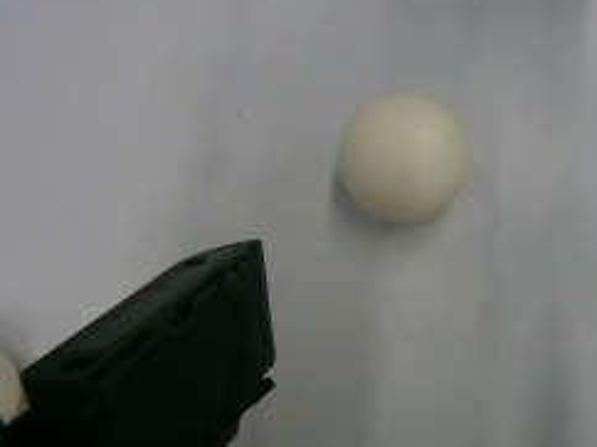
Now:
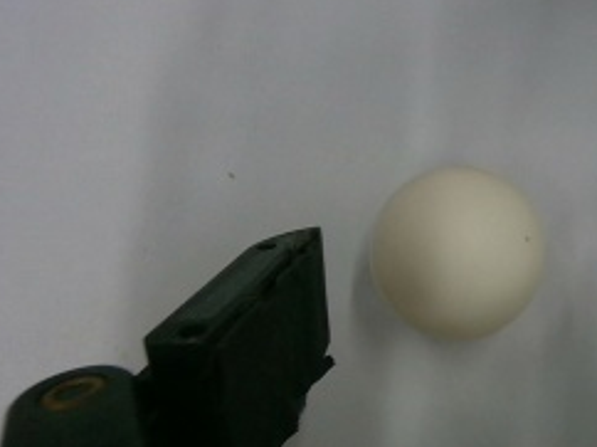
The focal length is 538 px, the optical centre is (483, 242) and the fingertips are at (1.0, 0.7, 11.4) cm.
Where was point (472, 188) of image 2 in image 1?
[411, 105]
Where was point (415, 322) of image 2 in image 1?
[375, 211]
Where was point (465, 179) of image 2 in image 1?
[407, 98]
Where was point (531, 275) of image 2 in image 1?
[456, 165]
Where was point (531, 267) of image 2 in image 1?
[455, 159]
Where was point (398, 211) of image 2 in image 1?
[357, 122]
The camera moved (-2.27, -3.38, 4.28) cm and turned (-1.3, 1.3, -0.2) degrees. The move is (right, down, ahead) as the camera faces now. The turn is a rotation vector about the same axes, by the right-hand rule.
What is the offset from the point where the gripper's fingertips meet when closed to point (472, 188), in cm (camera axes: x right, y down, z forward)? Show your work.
In image 1: (411, 105)
Lens distortion: small
With the camera's turn undone = (411, 105) rotated by (1.3, -1.3, 0.2) degrees = (399, 91)
Disparity in y = 91 - 188 = -97 px
Pixels from centre = 91 - 242 = -151 px
Depth = (focal length * move down - pixels from centre * move ahead) / disparity = (538 * (-3.38) - (-151) * 4.28) / (-97) = (-1818.44 - (-646.28)) / (-97) = -1172.16 / (-97) = 12.1 cm
Right of the camera = (x - centre x) * depth / focal length = (472 - 483) * 12.1 / 538 = -0.2 cm
Down from the camera = (y - centre y) * depth / focal length = (188 - 242) * 12.1 / 538 = -1.2 cm
From the fingertips = (right, down, depth) - fingertips = (-0.2, -1.2, 12.1) - (1.0, 0.7, 11.4) = (-1.2, -1.9, 0.7) cm
Between the fingers? maybe
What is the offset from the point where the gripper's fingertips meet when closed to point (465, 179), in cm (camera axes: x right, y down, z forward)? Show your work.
In image 1: (407, 98)
Lens distortion: small
With the camera's turn undone = (407, 98) rotated by (1.3, -1.3, 0.2) degrees = (395, 84)
Disparity in y = 84 - 179 = -95 px
Pixels from centre = 84 - 242 = -158 px
Depth = (focal length * move down - pixels from centre * move ahead) / disparity = (538 * (-3.38) - (-158) * 4.28) / (-95) = (-1818.44 - (-676.24)) / (-95) = -1142.2 / (-95) = 12.0 cm
Right of the camera = (x - centre x) * depth / focal length = (465 - 483) * 12.0 / 538 = -0.4 cm
Down from the camera = (y - centre y) * depth / focal length = (179 - 242) * 12.0 / 538 = -1.4 cm
From the fingertips = (right, down, depth) - fingertips = (-0.4, -1.4, 12.0) - (1.0, 0.7, 11.4) = (-1.4, -2.1, 0.6) cm
Between the fingers? no
